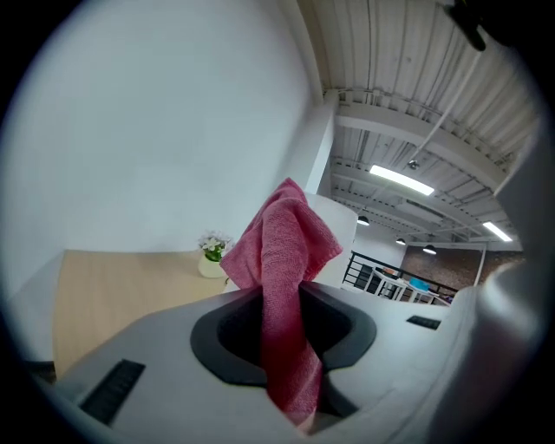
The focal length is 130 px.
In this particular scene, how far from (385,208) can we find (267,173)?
5.05 metres

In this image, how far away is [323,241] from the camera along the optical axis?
0.11 meters

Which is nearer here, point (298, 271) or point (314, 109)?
point (298, 271)

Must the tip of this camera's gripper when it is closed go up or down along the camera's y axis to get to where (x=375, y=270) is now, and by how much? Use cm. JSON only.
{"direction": "down", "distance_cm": 122.4}

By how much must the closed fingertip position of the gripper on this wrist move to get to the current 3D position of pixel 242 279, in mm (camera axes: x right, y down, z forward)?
(-44, 7, 7)

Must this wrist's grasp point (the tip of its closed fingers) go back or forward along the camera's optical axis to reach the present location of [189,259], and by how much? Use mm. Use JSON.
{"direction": "forward", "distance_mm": 433}

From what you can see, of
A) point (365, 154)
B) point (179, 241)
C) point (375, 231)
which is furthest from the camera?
point (375, 231)

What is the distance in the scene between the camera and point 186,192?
532 mm

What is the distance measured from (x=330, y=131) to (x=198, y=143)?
1635mm

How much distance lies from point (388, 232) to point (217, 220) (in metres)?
6.01

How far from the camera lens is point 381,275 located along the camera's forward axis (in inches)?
87.32

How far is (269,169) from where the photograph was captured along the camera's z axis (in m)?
1.06

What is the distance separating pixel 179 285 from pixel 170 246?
0.26 m

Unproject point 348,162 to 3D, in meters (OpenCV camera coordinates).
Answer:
(1.802, -1.449, 3.057)

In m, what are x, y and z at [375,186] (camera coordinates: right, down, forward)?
(2.587, -0.824, 2.995)

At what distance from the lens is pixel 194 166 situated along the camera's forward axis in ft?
1.72

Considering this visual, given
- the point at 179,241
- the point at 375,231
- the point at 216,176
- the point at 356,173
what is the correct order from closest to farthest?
1. the point at 179,241
2. the point at 216,176
3. the point at 356,173
4. the point at 375,231

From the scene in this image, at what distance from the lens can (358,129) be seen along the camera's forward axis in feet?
6.23

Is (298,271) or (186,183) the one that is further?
(186,183)

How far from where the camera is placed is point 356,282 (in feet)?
10.40

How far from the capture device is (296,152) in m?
1.32

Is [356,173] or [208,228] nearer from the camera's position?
[208,228]

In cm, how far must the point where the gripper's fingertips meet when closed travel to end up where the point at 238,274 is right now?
5.0

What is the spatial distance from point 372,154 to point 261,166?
8.973ft

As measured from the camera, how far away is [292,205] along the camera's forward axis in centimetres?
11.2

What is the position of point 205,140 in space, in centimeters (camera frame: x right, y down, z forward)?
(-35.3, -36.7, 52.1)

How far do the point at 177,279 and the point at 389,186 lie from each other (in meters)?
4.16
